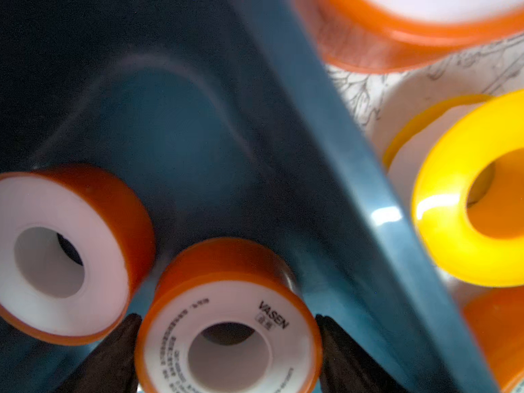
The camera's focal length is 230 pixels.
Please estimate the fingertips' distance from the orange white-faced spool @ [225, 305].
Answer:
The orange white-faced spool @ [225, 305] is 2.7 centimeters away.
